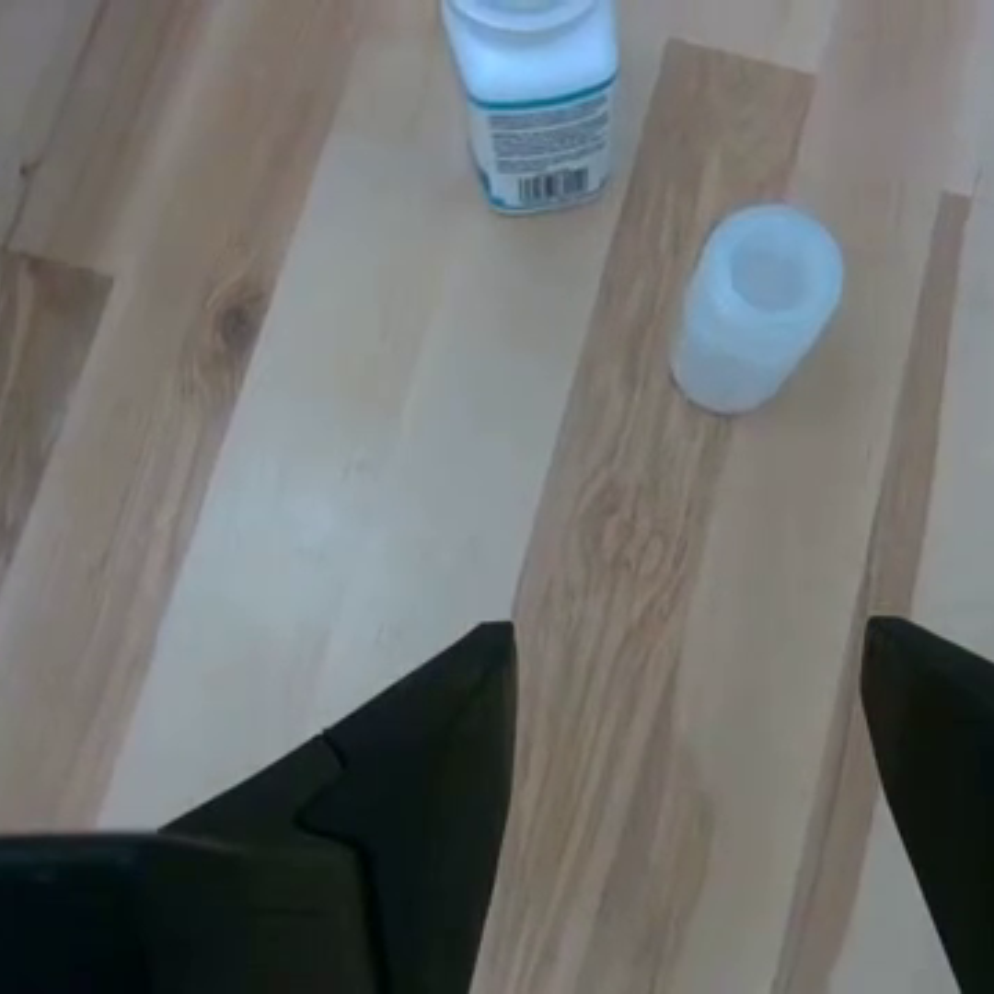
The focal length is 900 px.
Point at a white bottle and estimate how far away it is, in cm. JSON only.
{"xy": [534, 45], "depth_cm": 19.1}
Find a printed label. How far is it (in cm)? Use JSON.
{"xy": [539, 142], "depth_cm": 22.2}
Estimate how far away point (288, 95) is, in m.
0.260
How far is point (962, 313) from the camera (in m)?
0.259
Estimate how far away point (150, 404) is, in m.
0.245
